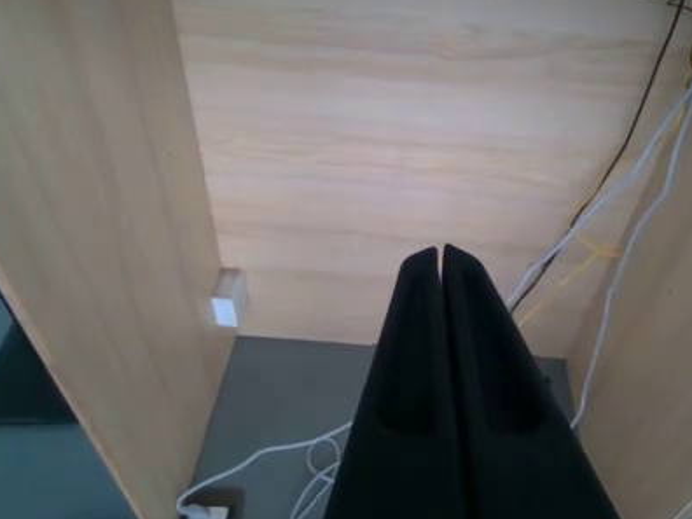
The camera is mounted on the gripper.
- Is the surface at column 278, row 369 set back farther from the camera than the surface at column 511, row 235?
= Yes
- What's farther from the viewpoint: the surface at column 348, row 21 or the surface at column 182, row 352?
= surface at column 182, row 352
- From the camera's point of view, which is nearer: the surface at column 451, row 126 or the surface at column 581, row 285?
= surface at column 451, row 126
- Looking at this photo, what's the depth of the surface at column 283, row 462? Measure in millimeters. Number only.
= 1094
